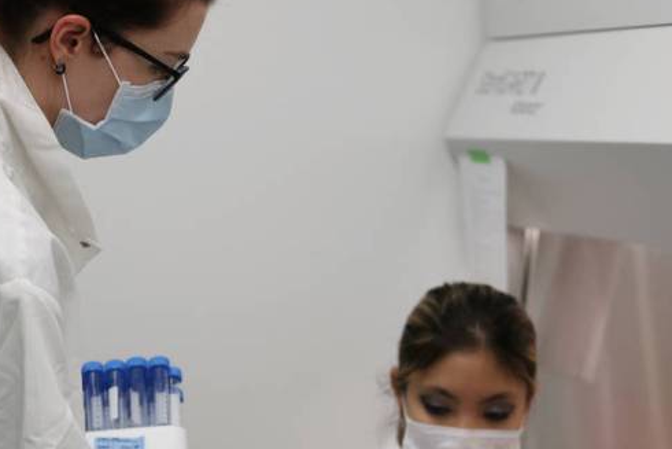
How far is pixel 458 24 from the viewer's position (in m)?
2.62

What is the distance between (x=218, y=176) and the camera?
2.43 metres

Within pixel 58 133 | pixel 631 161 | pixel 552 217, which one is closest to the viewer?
pixel 58 133

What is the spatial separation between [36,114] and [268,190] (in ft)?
3.47

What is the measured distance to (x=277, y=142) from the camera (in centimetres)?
248

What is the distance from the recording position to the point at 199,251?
2.42 metres

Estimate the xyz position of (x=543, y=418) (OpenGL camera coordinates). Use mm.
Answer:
(424, -395, -2673)

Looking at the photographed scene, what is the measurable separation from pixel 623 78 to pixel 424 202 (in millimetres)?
621

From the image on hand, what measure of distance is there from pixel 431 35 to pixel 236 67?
0.41m

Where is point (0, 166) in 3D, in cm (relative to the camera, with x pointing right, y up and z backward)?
(-36, 6, -140)

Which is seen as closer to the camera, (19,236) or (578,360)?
(19,236)

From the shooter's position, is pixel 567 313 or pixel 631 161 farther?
pixel 567 313

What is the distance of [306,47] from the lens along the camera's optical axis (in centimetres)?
249

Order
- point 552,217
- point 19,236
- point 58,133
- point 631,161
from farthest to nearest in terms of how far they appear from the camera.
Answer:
point 552,217 → point 631,161 → point 58,133 → point 19,236

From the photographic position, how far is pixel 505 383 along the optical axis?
2.02m

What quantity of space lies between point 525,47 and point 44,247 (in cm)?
135

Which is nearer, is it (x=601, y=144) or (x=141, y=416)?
(x=141, y=416)

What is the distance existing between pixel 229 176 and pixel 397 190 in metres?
0.35

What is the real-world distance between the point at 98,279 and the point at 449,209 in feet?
2.39

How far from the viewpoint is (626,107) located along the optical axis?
6.70 ft

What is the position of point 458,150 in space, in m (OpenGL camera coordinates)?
(0.24, 0.14, -2.58)

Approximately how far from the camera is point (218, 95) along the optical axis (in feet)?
7.95

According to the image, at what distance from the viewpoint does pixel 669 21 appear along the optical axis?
2.04 metres
